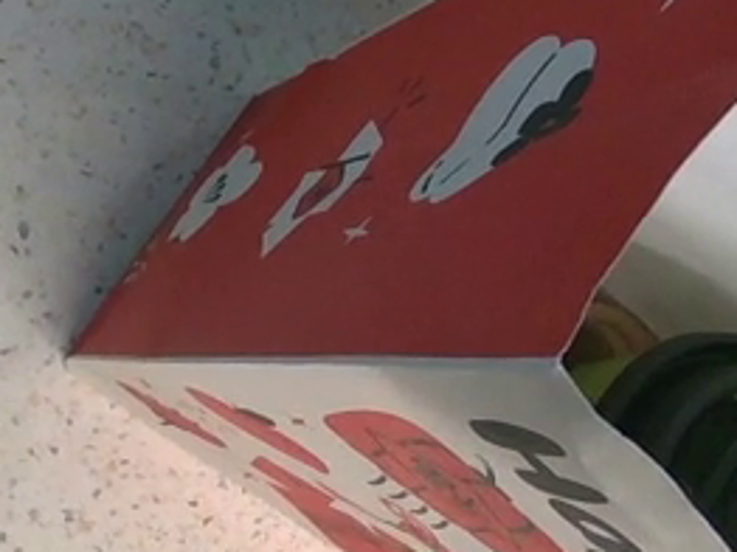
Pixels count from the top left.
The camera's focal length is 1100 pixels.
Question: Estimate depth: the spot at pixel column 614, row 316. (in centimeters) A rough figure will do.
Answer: Estimated at 36 cm.

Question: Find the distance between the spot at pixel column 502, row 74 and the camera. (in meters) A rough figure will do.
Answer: It's 0.19 m away.

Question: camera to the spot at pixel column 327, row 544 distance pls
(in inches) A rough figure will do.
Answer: The camera is 15 in from the spot at pixel column 327, row 544.

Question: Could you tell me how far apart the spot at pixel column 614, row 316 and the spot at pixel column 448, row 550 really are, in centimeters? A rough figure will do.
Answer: My estimate is 14 cm.

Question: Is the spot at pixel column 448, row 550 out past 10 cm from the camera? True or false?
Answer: True.

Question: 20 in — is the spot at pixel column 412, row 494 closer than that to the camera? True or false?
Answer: True.

